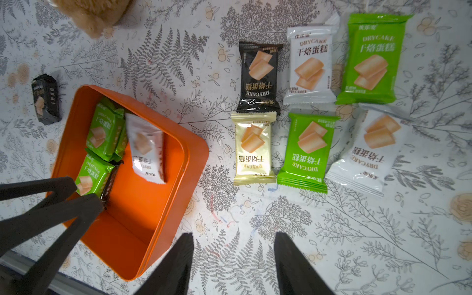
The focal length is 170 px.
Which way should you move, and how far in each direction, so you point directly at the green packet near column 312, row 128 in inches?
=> right by 3.4 and up by 0.9
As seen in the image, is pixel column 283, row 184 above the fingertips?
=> yes
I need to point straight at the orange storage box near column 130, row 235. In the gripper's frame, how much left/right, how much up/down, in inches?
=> left by 6.6 and down by 5.8
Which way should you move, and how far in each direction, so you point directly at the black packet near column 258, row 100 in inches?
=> right by 1.1 and up by 1.8
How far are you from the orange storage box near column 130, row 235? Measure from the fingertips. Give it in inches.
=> 9.8
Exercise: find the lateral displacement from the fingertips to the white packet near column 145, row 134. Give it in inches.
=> left by 5.0
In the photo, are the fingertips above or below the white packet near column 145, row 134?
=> below
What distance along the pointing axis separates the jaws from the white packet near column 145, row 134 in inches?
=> 6.0
